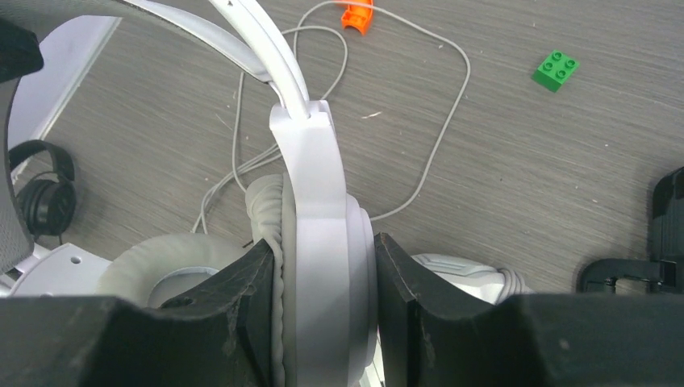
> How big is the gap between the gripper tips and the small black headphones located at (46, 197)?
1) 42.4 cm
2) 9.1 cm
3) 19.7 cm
1) 42.4 cm
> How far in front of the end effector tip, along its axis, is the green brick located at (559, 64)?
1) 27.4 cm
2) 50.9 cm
1) 27.4 cm
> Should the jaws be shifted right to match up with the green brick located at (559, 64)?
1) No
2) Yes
2) Yes
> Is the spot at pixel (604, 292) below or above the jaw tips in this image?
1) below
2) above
1) below
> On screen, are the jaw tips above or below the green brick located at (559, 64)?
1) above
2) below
2) below
